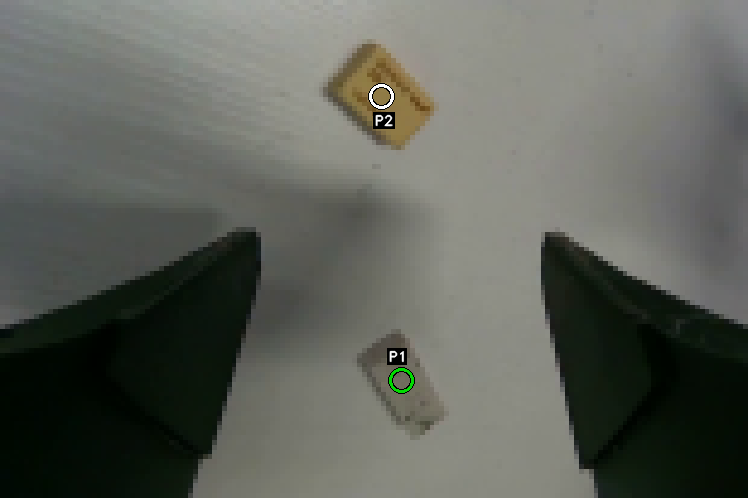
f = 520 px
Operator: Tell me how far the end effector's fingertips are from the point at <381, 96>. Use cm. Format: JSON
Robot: {"answer_cm": 5.6}
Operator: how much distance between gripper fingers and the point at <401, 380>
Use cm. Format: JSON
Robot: {"answer_cm": 10.7}
